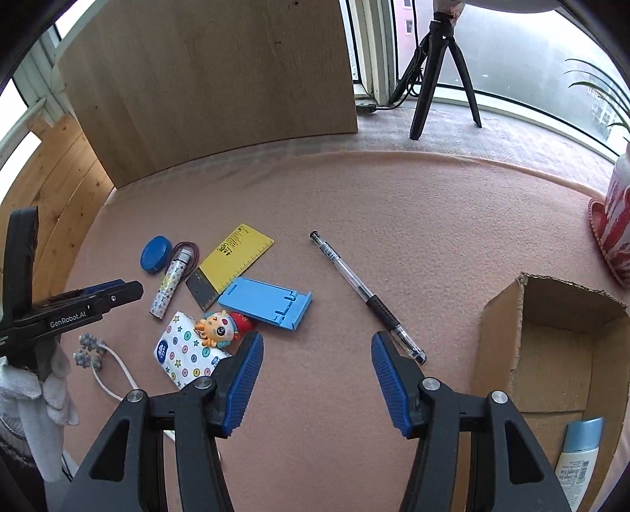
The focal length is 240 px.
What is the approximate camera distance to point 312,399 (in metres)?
0.167

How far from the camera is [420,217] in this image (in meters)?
0.217

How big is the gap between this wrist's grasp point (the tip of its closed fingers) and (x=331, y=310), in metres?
0.068

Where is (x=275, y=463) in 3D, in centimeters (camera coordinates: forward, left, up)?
(14.7, 3.3, -15.1)

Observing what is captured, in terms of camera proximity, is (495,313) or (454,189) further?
(454,189)

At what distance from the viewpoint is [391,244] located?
0.692ft

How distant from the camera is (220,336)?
174mm

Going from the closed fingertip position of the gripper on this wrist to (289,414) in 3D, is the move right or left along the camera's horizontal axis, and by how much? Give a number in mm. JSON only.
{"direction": "left", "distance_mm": 22}

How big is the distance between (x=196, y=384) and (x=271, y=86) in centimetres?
33.9

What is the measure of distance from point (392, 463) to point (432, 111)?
1.538ft

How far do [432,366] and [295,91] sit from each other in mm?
345

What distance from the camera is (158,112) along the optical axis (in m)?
0.271

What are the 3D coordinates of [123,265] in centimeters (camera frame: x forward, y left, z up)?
(27.9, 28.8, 1.2)

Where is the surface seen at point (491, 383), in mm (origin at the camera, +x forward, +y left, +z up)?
(111, -110, -69)

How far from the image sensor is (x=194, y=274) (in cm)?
23.9

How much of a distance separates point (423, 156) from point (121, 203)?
54.6cm

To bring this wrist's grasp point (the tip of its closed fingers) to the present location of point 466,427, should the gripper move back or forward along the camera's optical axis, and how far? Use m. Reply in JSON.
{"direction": "back", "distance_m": 0.072}

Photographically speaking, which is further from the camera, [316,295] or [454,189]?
[454,189]

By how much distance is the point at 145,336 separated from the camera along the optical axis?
21.9 cm

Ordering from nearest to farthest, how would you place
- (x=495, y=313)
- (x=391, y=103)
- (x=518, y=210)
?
(x=495, y=313) → (x=518, y=210) → (x=391, y=103)

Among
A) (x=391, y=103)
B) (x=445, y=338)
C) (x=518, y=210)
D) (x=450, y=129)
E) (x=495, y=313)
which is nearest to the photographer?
(x=495, y=313)

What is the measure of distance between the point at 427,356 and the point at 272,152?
314mm

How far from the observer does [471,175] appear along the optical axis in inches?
9.03

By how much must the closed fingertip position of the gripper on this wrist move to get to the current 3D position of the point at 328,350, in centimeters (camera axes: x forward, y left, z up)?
(5.3, -0.8, -2.3)

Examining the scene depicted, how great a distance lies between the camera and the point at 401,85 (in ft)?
0.917

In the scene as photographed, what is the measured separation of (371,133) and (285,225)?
0.189 m

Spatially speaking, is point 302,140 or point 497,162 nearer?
point 497,162
